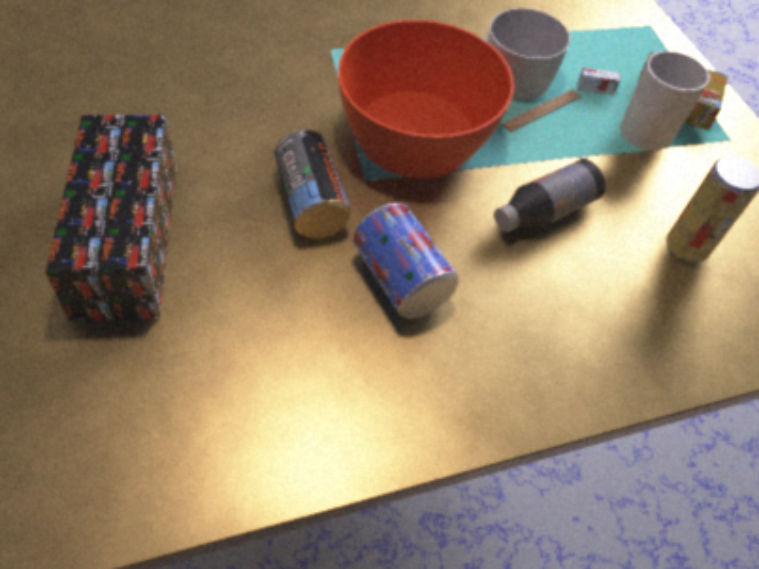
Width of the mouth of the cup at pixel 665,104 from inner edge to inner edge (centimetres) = 7.0
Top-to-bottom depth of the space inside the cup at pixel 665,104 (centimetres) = 10.5
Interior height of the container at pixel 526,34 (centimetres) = 7.6
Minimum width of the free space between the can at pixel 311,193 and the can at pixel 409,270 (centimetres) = 2.6
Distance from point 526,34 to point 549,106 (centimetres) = 11.9
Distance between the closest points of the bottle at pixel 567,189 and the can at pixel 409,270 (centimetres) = 9.9
